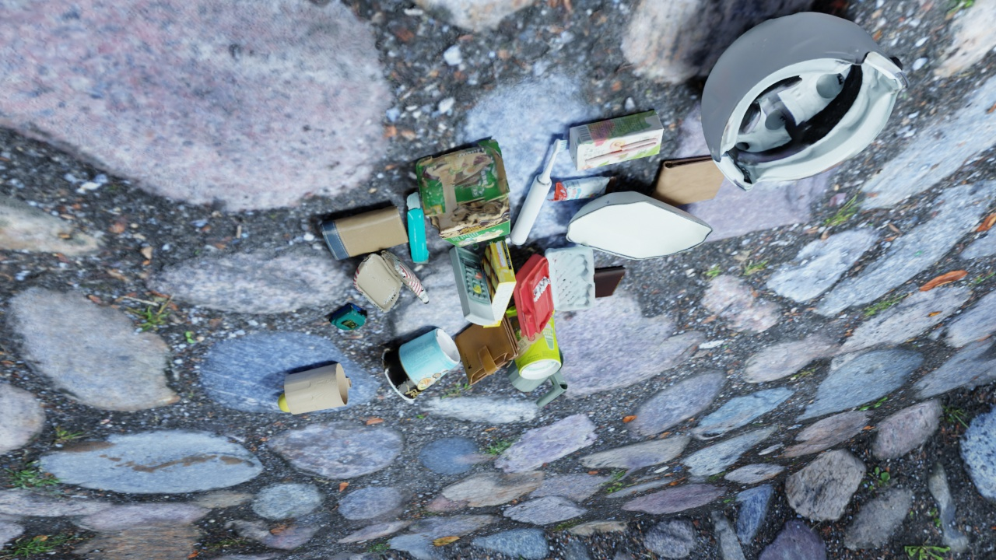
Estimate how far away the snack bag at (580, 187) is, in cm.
106.4
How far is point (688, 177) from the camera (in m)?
1.10
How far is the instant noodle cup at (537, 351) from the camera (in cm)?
135.6
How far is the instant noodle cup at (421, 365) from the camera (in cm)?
135.9
